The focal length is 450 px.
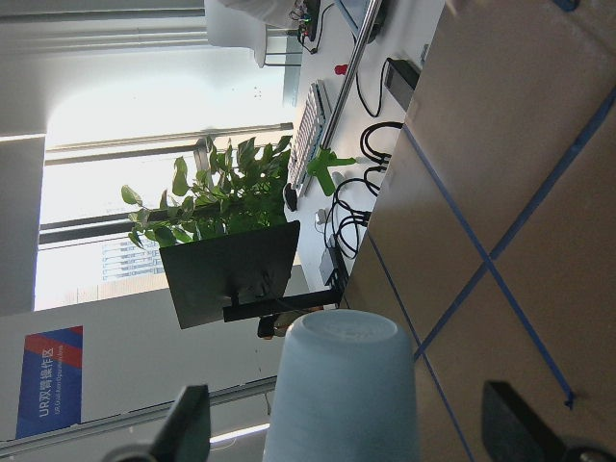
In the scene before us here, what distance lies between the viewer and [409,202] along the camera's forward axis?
652 mm

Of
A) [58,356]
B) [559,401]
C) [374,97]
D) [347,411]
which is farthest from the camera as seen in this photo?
[58,356]

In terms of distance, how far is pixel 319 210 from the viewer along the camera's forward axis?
50.85 inches

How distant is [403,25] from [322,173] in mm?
362

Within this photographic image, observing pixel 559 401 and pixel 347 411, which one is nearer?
pixel 347 411

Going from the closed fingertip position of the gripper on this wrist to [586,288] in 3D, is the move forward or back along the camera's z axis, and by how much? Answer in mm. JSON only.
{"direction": "forward", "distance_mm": 219}

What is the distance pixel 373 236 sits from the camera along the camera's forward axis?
0.80m

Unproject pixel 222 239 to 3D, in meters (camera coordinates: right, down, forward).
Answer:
(-0.190, 0.018, 0.976)

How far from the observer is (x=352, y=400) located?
174 mm

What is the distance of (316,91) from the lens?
112.3 cm

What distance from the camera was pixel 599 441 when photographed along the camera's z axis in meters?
0.39

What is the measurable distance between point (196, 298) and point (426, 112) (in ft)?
2.67

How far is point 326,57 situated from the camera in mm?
1076

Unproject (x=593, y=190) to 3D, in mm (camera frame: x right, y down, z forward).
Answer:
(227, -33, 358)

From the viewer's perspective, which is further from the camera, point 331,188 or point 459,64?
point 331,188

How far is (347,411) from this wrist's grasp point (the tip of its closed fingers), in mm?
19

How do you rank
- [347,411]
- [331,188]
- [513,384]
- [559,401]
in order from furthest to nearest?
[331,188]
[513,384]
[559,401]
[347,411]

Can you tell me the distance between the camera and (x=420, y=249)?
64.5 centimetres

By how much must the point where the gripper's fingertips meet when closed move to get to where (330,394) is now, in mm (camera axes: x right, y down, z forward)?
(-4, 6, 16)

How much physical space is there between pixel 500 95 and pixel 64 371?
8.454 feet

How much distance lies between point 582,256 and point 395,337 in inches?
10.75

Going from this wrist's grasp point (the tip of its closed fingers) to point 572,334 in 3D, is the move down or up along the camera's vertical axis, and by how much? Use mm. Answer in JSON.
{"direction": "down", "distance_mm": 36}

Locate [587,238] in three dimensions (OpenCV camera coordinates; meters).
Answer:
(0.230, 0.006, 0.370)

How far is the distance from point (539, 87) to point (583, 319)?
0.677 feet

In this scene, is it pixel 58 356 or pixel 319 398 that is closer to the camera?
pixel 319 398

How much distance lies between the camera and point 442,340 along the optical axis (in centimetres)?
62.5

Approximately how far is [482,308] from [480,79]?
256mm
